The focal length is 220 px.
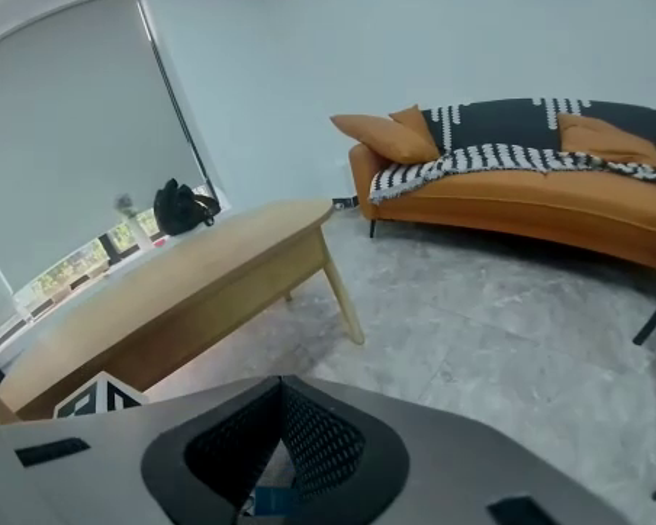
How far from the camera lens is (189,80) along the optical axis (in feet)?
3.34

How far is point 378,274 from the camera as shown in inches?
38.92

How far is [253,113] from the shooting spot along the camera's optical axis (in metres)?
1.39

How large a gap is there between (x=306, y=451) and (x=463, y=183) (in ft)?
3.10

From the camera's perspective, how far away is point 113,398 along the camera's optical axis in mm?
95

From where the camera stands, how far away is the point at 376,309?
0.80 metres

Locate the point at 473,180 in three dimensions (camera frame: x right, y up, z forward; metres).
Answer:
(0.550, 0.299, 0.745)

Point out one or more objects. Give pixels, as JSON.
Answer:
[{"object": "blinded window", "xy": [45, 138]}]

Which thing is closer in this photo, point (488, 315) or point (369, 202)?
point (488, 315)

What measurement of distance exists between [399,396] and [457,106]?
1.45 metres

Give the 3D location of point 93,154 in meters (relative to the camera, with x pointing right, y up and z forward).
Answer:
(-1.471, 0.733, 0.840)

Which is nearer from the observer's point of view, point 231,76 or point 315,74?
point 231,76

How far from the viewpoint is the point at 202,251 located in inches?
17.48

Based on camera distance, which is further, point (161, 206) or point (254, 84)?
point (254, 84)

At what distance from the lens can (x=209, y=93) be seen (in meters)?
1.14

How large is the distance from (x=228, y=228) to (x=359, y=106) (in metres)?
1.49

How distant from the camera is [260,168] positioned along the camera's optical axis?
1.53 m

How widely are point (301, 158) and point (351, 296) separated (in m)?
1.38
